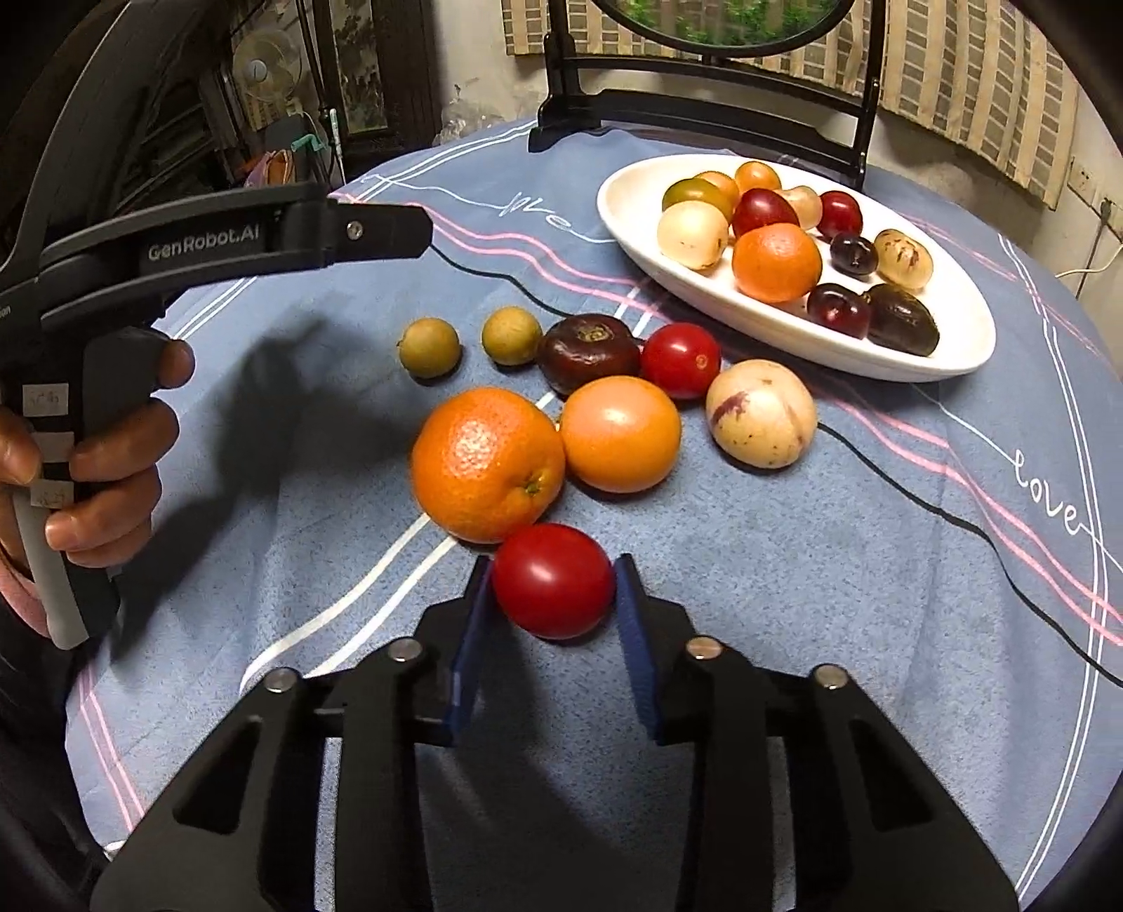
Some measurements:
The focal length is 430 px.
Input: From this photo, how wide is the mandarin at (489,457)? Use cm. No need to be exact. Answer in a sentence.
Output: Side to side, the width of the mandarin at (489,457) is about 4 cm.
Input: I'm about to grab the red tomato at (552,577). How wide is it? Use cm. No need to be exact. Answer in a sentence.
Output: In reality, the red tomato at (552,577) is 3 cm wide.
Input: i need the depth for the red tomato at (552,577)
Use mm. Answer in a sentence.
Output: Relative to the camera, the red tomato at (552,577) sits at a depth of 103 mm.
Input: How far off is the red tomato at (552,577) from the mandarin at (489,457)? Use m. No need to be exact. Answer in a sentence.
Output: The real-world distance between the mandarin at (489,457) and the red tomato at (552,577) is approximately 0.03 m.
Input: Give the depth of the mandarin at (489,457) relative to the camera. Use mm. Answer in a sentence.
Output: The camera sees the mandarin at (489,457) at a depth of 110 mm.
